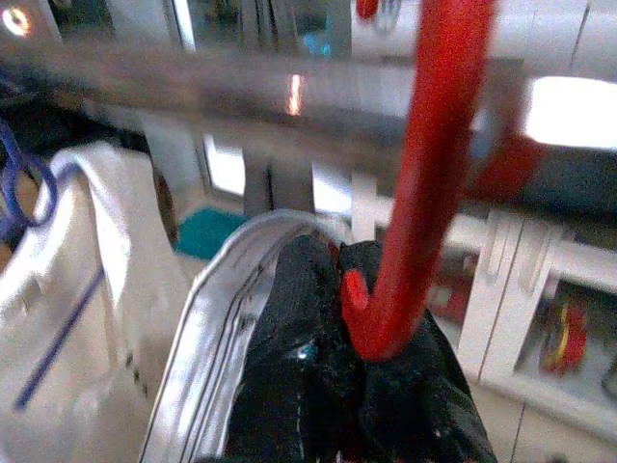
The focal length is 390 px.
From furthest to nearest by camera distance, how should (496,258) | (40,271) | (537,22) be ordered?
(496,258), (537,22), (40,271)

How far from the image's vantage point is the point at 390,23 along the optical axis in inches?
27.27

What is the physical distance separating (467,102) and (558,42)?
2.246ft

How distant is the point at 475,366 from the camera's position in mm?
933

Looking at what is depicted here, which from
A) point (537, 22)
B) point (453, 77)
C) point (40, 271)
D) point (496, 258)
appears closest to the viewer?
point (453, 77)

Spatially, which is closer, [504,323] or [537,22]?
[537,22]

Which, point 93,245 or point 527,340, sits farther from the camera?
point 527,340

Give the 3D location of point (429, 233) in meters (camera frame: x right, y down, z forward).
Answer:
(0.019, 0.001, 0.062)

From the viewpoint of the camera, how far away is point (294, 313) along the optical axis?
0.211 ft

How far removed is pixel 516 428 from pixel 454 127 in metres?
1.067

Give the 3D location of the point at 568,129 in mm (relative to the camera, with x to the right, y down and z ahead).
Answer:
(46, -17, 69)

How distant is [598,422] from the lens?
84.2cm

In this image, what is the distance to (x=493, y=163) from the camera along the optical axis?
0.241ft

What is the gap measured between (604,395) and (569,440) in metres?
0.127

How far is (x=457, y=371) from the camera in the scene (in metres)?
0.065

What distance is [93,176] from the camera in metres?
0.244

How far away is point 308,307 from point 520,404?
1090 millimetres

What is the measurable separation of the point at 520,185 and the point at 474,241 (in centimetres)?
76.7

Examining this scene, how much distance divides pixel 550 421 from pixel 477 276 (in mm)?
419

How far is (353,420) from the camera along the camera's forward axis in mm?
60

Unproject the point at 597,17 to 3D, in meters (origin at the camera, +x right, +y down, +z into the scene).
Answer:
(0.406, -0.294, 0.547)

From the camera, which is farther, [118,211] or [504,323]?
[504,323]

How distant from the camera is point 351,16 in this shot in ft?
2.394
